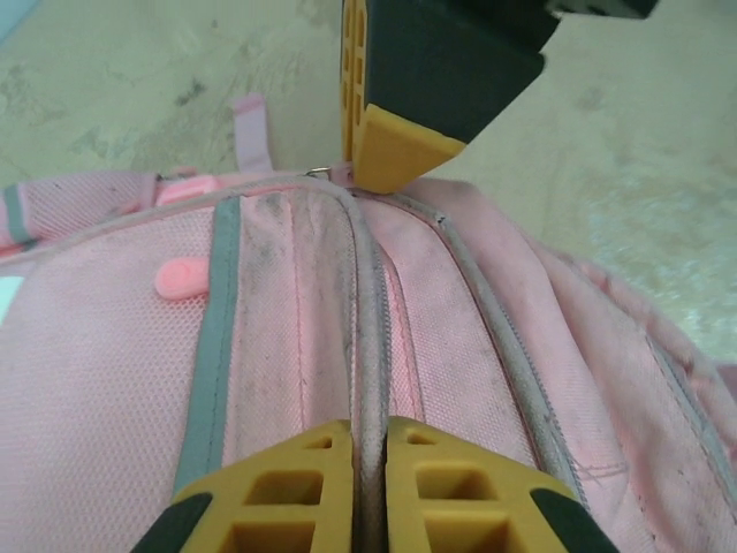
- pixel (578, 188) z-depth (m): 0.265
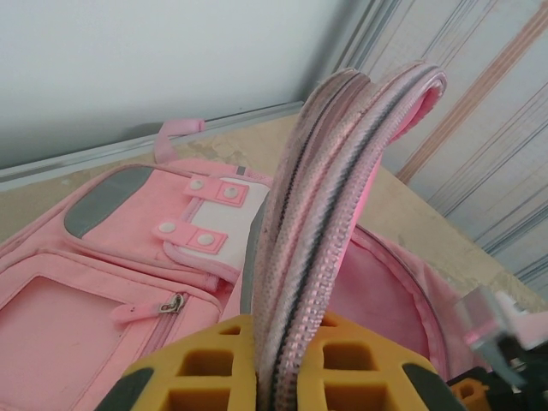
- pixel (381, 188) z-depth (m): 0.614
